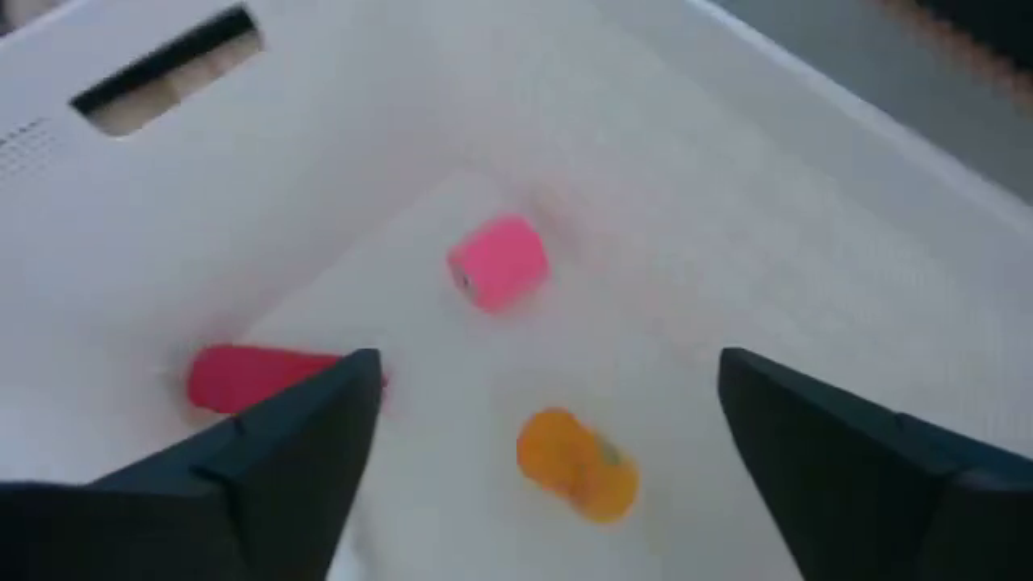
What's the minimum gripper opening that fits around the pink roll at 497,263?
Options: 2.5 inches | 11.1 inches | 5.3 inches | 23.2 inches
2.5 inches
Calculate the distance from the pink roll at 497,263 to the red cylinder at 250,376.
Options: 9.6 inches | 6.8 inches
6.8 inches
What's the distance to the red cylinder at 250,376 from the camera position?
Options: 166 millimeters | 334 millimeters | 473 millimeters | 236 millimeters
334 millimeters
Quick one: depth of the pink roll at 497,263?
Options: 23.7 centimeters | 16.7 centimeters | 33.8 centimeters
33.8 centimeters
